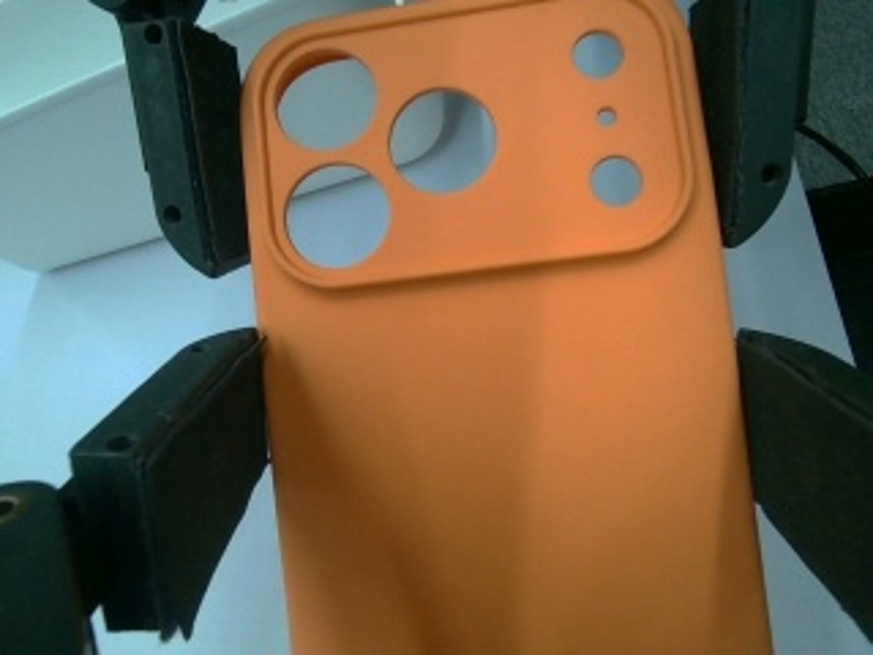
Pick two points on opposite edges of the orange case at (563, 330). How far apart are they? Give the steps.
Real size ≈ 6.7 cm
Endpoints: (265, 360), (727, 314)
Apparent size = sqrt((727 - 265)^2 + (360 - 314)^2) = 464 px
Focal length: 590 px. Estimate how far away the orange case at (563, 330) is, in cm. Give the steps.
Depth = focal length * real size / apparent size = 590 * 6.7 / 464 = 8.5 cm
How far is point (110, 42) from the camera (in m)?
0.301
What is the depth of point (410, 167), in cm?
26.3
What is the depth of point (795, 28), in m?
0.083
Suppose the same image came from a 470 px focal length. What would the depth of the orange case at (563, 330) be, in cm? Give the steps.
Depth = focal length * real size / apparent size = 470 * 6.7 / 464 = 6.8 cm
